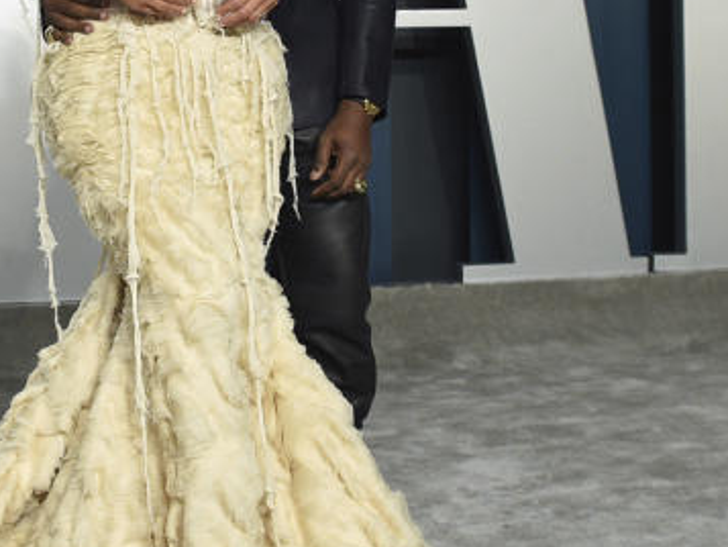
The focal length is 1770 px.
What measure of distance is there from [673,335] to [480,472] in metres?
1.75

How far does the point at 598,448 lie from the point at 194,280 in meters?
1.62

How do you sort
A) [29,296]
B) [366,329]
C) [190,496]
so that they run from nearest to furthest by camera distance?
[190,496] < [366,329] < [29,296]

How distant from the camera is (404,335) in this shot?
494 cm

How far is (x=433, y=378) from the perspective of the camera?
468cm

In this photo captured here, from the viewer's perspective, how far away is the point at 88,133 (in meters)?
2.44

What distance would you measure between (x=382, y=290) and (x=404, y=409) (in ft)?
2.35

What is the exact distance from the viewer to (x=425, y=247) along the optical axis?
5204 millimetres

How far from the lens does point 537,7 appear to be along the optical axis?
508cm

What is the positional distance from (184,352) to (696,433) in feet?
6.15

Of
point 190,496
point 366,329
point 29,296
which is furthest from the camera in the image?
point 29,296

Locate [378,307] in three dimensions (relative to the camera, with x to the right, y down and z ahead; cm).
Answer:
(4, 9, 490)

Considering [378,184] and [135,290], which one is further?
[378,184]

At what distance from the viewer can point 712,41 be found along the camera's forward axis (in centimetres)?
526

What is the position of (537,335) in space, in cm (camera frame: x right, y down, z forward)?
(49, 17, 509)

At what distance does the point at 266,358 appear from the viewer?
250 centimetres

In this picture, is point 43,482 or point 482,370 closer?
point 43,482

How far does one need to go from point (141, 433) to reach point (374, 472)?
374mm

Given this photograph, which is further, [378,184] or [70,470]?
[378,184]

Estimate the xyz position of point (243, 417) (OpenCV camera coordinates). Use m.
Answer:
(-0.16, 0.19, 2.41)

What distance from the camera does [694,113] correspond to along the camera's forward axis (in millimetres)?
5248

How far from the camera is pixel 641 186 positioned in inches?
211

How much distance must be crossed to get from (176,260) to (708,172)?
3.13 m
